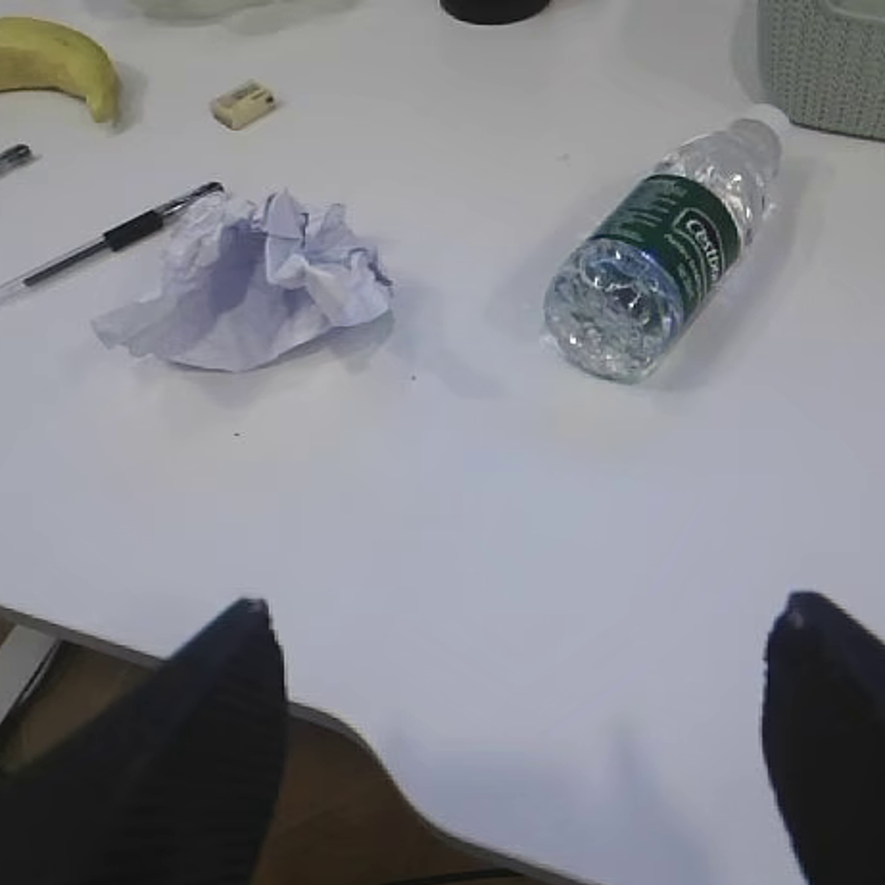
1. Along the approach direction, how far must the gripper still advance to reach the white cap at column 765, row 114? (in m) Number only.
0.410
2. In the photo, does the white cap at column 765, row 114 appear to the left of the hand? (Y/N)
N
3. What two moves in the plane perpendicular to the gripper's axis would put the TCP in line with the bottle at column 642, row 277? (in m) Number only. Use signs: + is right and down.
(0.057, 0.034)
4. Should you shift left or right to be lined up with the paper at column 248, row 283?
left
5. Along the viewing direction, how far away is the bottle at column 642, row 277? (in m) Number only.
0.396
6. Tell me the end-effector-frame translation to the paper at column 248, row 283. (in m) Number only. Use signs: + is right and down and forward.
(-0.120, 0.049, 0.330)
